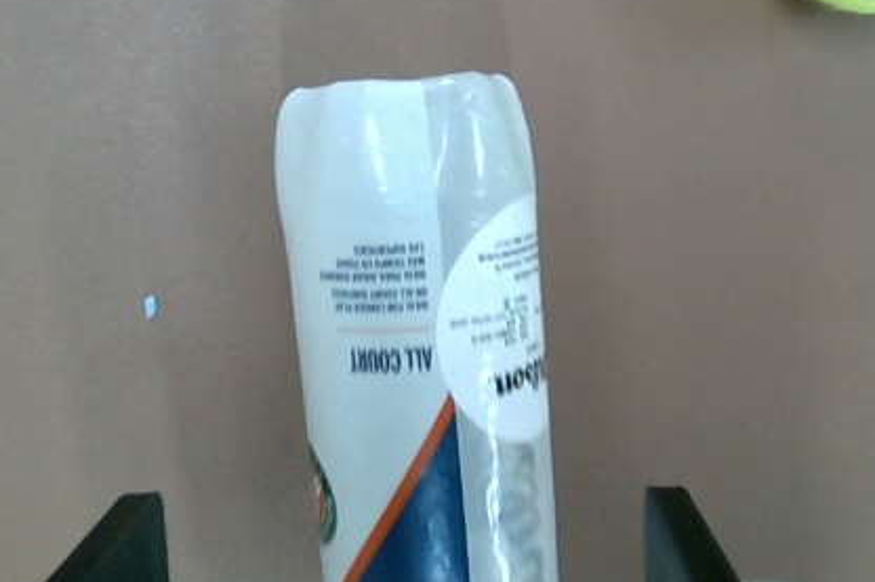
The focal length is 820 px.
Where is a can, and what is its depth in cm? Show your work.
Pixel: (423, 396)
Edges: (303, 404), (548, 388)
Size in the image = sqrt((548 - 303)**2 + (404 - 388)**2) = 246 px
Actual size ~ 7.0 cm
Depth = focal length * actual size / size in the image = 820 * 7.0 / 246 = 23.3 cm
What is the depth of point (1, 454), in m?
0.261
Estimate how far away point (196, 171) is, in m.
0.263
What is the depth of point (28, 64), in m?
0.248
